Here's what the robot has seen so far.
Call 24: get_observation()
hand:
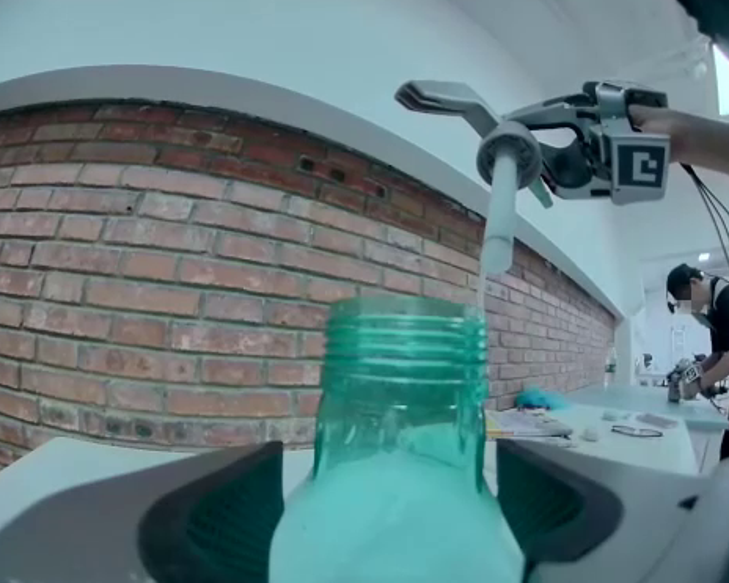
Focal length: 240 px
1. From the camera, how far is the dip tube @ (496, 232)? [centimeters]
16.4 cm
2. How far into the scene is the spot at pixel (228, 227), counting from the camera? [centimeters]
44.6 cm
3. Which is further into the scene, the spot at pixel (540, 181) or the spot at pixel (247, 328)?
The spot at pixel (247, 328)
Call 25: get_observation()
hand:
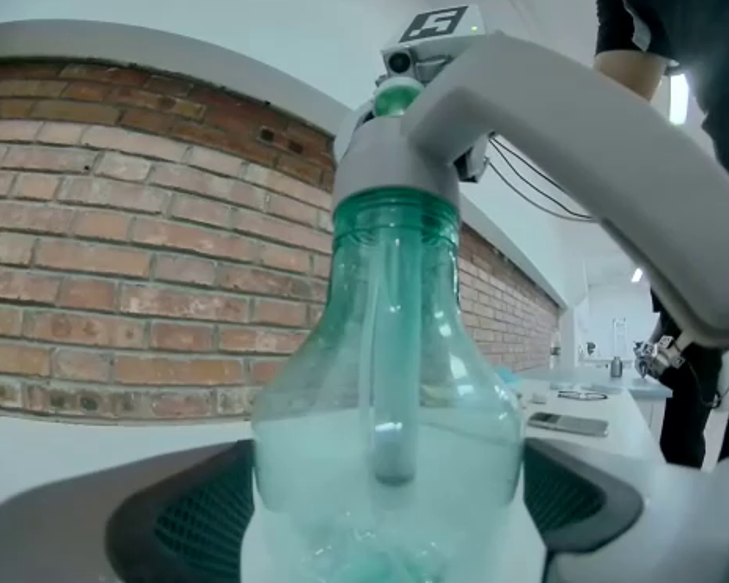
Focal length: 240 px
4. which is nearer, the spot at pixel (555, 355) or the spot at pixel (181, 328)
The spot at pixel (181, 328)
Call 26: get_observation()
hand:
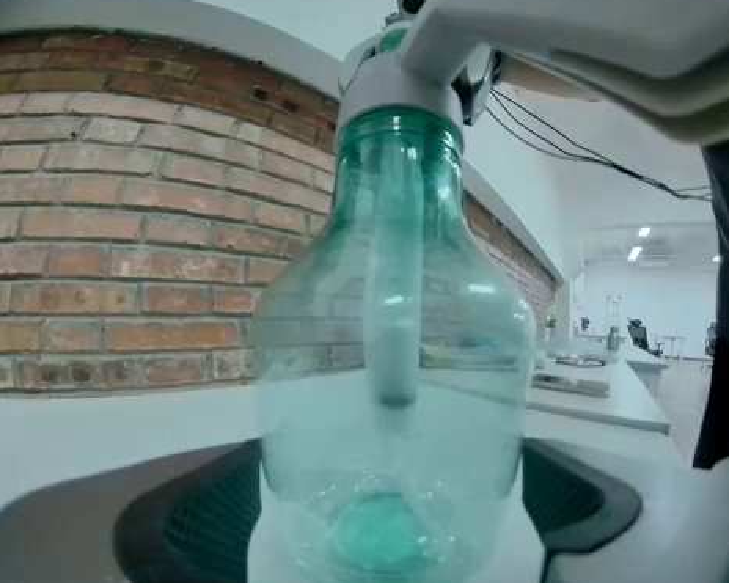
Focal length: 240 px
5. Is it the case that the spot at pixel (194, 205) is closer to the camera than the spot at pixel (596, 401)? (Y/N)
N
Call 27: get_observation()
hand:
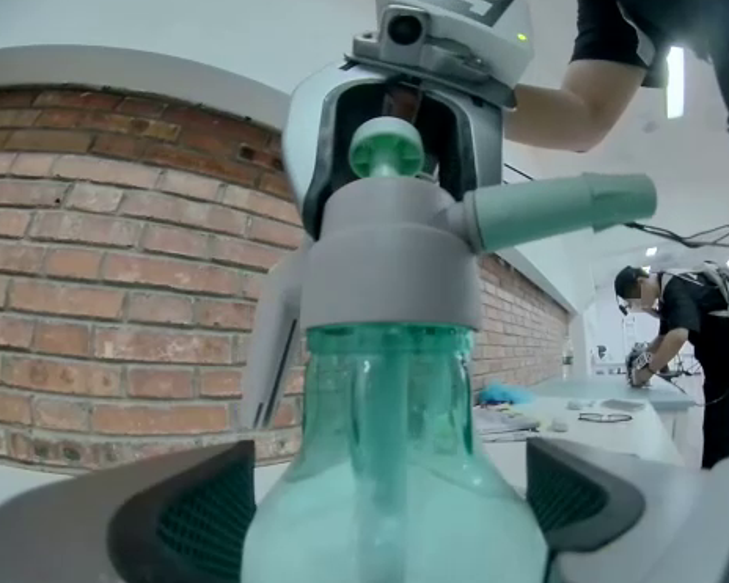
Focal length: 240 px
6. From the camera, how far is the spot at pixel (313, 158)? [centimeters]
9.3 cm
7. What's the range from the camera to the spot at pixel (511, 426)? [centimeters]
43.2 cm
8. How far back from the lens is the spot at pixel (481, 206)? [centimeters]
6.4 cm
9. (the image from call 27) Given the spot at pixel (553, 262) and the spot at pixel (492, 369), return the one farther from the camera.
The spot at pixel (553, 262)
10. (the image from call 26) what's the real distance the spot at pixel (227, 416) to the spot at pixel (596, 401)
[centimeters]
55.7 cm
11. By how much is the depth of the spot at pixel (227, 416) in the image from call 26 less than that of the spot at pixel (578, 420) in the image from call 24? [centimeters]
23.7 cm
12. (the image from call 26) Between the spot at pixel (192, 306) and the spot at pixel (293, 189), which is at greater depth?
The spot at pixel (293, 189)
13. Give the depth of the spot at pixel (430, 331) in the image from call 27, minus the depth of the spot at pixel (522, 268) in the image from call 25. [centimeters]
-124.8 cm
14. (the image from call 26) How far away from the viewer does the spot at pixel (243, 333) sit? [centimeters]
42.1 cm
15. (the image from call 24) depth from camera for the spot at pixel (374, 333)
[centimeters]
8.1 cm
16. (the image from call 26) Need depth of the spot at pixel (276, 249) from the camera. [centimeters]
47.7 cm
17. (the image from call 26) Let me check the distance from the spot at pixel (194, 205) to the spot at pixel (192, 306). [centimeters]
18.1 cm
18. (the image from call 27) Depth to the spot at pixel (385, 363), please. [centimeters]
7.0 cm
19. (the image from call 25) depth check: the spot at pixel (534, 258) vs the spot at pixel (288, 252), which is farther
The spot at pixel (534, 258)
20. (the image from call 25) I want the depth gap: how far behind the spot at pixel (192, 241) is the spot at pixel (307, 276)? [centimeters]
13.0 cm
